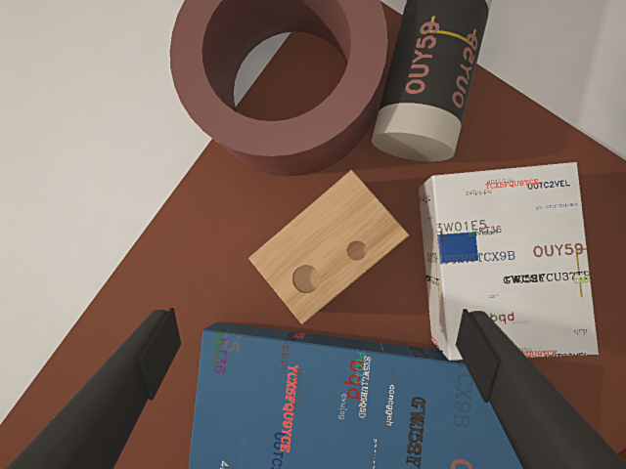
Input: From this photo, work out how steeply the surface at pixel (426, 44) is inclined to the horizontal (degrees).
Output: 18
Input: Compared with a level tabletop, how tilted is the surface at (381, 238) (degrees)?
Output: 0
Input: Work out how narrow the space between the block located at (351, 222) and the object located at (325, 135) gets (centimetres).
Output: 1.6
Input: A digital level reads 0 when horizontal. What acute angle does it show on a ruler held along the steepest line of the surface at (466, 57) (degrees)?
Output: 38
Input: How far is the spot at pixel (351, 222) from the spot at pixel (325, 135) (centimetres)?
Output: 4.5
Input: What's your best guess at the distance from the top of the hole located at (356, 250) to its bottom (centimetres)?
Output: 0.5
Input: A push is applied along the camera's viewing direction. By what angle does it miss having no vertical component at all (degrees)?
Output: 83
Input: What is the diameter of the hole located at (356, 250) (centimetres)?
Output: 1.0
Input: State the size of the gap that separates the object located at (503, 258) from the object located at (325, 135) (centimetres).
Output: 4.6
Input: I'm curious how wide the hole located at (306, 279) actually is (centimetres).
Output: 1.5
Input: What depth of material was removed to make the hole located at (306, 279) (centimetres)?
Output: 0.5
